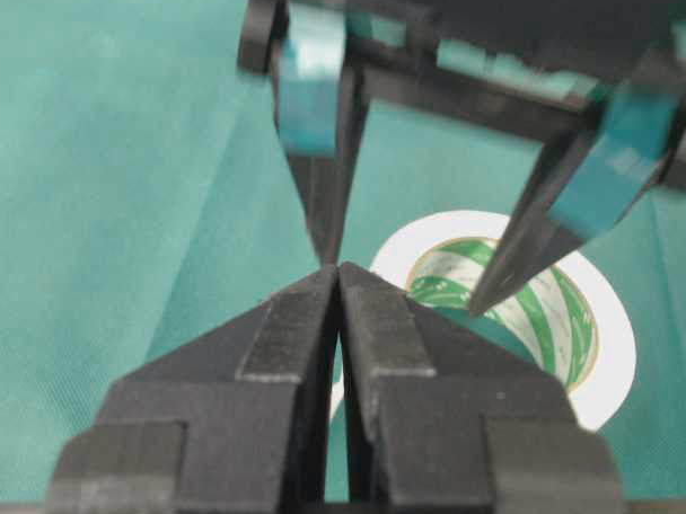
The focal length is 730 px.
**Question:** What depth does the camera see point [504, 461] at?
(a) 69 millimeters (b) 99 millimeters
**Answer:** a

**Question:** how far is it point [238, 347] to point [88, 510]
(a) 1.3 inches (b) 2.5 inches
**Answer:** a

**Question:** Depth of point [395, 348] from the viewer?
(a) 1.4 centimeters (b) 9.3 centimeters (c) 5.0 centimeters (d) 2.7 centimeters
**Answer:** b

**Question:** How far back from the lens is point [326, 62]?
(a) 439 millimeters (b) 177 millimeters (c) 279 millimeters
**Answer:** b

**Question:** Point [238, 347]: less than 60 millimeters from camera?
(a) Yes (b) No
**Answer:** b

